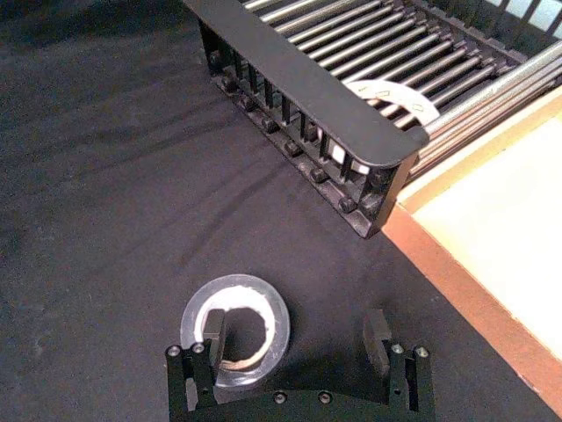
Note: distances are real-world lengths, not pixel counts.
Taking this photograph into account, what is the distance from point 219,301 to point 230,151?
0.133 metres

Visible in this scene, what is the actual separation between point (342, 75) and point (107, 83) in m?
0.228

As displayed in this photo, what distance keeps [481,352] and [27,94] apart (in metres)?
0.434

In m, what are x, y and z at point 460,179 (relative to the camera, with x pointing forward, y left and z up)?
(0.259, -0.134, 0.027)

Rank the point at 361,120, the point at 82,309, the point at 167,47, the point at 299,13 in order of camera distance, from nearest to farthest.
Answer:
the point at 361,120
the point at 82,309
the point at 299,13
the point at 167,47

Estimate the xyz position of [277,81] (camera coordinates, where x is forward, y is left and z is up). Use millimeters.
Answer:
(195, 3, 76)

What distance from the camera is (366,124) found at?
0.173m

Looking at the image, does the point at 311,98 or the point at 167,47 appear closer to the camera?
the point at 311,98

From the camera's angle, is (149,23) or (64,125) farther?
(149,23)

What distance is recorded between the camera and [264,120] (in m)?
0.281

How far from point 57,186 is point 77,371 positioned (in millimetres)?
147

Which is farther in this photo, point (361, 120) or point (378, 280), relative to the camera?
point (378, 280)

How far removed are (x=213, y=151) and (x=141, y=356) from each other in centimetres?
16.1

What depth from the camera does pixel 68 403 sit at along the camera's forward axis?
0.191 m

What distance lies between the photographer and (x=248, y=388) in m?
0.176

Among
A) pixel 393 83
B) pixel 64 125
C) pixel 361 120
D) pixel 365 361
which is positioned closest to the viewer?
pixel 361 120

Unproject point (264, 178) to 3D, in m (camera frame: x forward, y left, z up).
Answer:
(0.269, 0.014, 0.030)

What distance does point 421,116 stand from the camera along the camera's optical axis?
0.273 m

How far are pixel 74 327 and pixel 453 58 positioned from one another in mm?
375

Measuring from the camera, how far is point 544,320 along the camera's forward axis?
0.205m

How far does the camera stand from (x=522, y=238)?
0.233 meters

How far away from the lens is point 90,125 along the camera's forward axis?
12.08 inches

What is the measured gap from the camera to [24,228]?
0.828 ft
